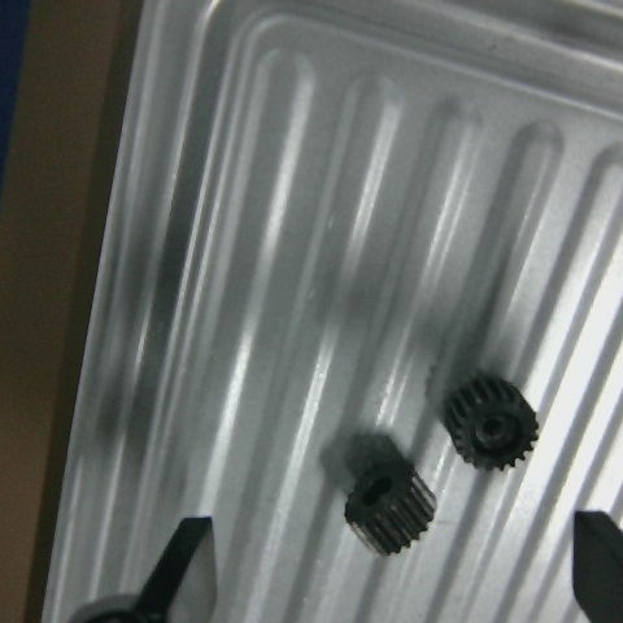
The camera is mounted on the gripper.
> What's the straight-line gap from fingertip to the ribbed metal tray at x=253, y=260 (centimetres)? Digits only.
7.9
